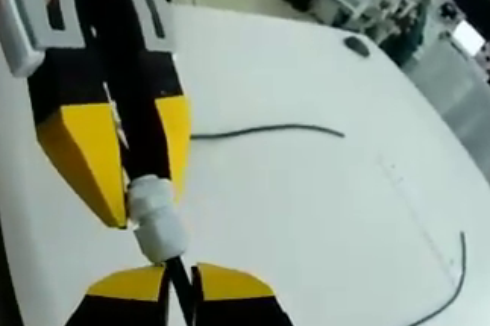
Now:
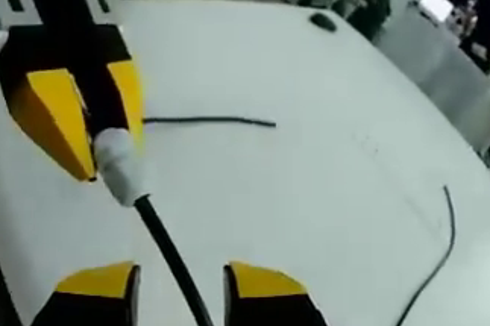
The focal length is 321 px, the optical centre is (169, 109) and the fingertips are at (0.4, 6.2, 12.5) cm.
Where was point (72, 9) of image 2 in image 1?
[122, 31]
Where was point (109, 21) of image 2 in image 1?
[163, 48]
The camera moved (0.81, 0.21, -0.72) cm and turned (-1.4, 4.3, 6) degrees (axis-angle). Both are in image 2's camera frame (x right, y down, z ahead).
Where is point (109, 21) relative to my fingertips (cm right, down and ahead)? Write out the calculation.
In image 1: (163, 48)
Lens distortion: too large to triangulate
Depth by eye ≈ 15.7 cm
Right of the camera ≈ -3.0 cm
Down from the camera ≈ -4.5 cm
From the fingertips = (right, down, depth) - fingertips = (-3.0, -4.5, 15.7) - (0.4, 6.2, 12.5) = (-3.4, -10.7, 3.2) cm
Would closing now pinch that exact spot? no
